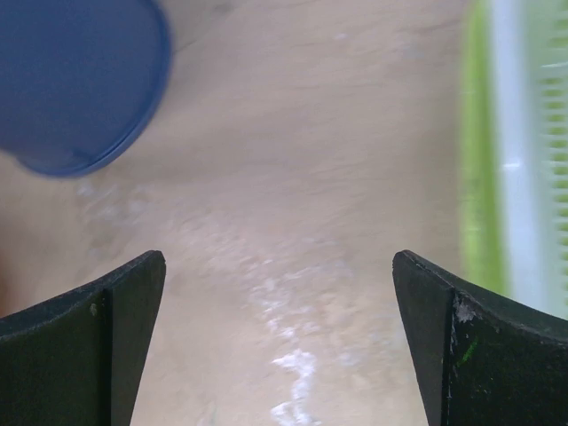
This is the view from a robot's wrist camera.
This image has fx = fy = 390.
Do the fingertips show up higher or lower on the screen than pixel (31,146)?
Lower

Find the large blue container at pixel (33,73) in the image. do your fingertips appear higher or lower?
Lower

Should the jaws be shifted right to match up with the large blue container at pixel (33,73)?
No

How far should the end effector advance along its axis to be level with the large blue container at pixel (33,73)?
Approximately 19.5 centimeters

